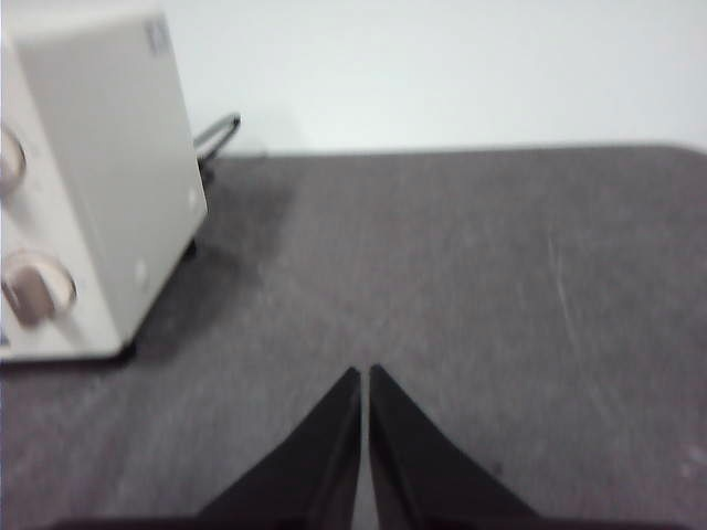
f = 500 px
How far away does the spot at pixel <611, 48> sit from the point where this was shot?
approx. 0.643 m

From the camera's point of view, is the spot at pixel <200, 109> or the spot at pixel <500, 491> farther away?
the spot at pixel <200, 109>

is the spot at pixel <412, 110> nearer to camera compared to the spot at pixel <75, 50>
nope

In terms of distance to the camera, which is greater: the spot at pixel <33, 216> or the spot at pixel <452, 89>?
the spot at pixel <452, 89>

Estimate the true distance between the spot at pixel <33, 216> and the spot at pixel <611, 48>.
approx. 0.673 m

distance from the spot at pixel <75, 50> to the spot at pixel <452, 89>?
approx. 0.509 m

What distance separates the spot at pixel <500, 491> from the spot at pixel <412, 110>?
approx. 0.659 m

